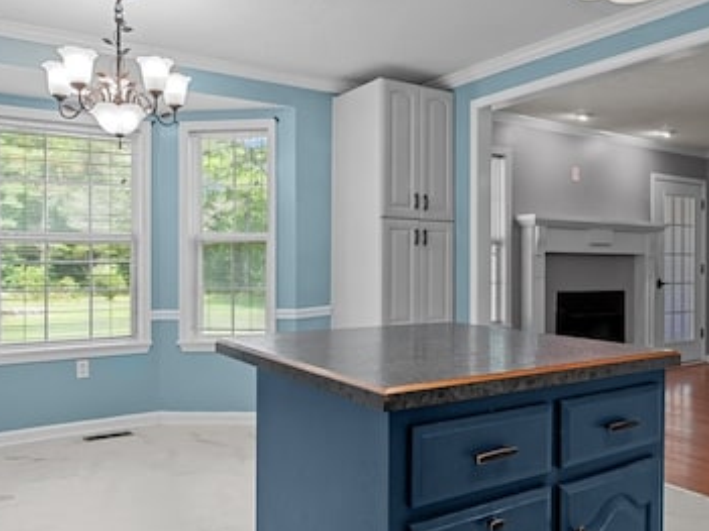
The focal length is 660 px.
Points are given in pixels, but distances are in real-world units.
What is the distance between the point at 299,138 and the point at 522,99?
1.64 m

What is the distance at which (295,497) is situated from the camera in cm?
159

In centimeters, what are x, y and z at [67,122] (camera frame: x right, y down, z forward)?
(-196, -99, 471)

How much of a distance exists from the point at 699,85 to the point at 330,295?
3261 mm

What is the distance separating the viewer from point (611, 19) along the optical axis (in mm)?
3616

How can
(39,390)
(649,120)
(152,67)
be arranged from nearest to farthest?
(152,67) < (39,390) < (649,120)

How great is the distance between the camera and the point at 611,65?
3.68m

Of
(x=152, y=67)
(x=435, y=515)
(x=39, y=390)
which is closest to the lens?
(x=435, y=515)

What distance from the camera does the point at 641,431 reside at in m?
1.58

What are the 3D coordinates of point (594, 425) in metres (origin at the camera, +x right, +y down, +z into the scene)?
(0.56, 0.37, 1.48)

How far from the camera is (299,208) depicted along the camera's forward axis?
16.2 ft

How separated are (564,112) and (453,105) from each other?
156cm

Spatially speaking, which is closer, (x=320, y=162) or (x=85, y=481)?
(x=85, y=481)

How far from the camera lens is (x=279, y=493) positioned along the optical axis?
168cm

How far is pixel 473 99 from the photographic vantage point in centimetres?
468

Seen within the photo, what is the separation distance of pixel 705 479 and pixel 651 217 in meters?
4.19

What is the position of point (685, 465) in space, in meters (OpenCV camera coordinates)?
(1.97, 1.18, 3.76)

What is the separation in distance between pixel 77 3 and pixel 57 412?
2.68 meters

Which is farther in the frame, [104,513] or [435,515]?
[104,513]

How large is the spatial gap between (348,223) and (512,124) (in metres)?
2.18

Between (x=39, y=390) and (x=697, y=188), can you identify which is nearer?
(x=39, y=390)

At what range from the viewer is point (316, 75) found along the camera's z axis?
4.88 m

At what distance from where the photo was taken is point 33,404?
4607mm
